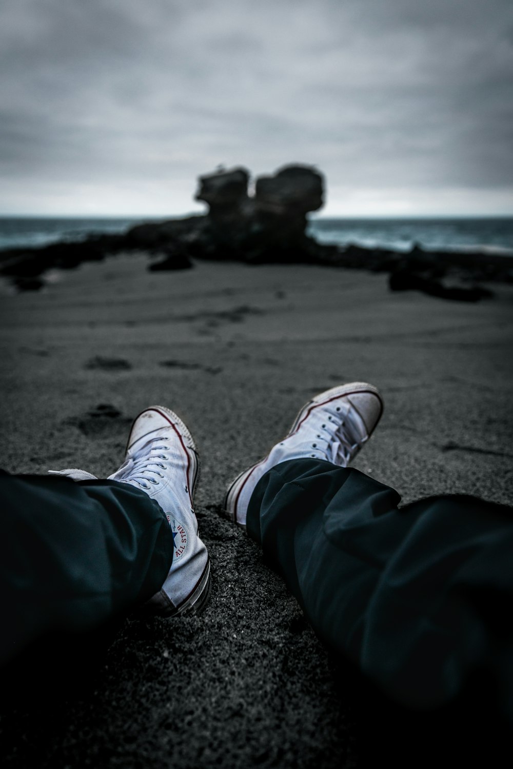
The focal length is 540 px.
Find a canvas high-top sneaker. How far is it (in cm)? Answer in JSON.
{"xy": [174, 495], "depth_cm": 73.4}
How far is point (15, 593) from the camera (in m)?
0.495
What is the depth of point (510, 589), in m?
0.444
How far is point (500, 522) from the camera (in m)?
0.484
